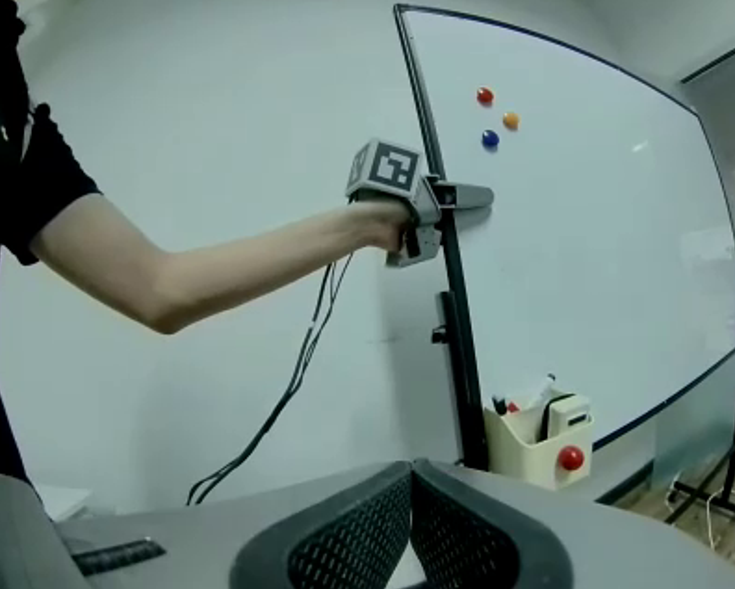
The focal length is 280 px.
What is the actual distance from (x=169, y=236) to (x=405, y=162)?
32.18 inches

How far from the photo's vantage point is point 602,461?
2.676 ft

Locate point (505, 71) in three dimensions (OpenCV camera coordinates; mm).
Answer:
(246, -437, 428)

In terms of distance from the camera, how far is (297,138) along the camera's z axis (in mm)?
867

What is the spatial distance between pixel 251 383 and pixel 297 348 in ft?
0.559

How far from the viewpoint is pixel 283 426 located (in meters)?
0.757

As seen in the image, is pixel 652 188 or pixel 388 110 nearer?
pixel 652 188

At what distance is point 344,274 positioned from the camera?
82.2cm

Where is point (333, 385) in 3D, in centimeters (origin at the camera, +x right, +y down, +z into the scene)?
(-10.2, 25.8, 78.2)

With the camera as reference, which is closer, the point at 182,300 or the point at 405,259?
the point at 182,300

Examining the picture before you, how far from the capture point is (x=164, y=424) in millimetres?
729

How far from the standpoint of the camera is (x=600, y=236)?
41.3cm

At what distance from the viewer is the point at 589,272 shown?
15.73 inches

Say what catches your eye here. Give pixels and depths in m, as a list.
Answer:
- frame post [448, 209]: 0.357 m

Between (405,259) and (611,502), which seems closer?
(405,259)

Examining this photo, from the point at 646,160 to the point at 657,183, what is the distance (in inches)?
2.46

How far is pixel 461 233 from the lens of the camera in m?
0.375

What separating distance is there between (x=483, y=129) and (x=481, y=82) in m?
0.110
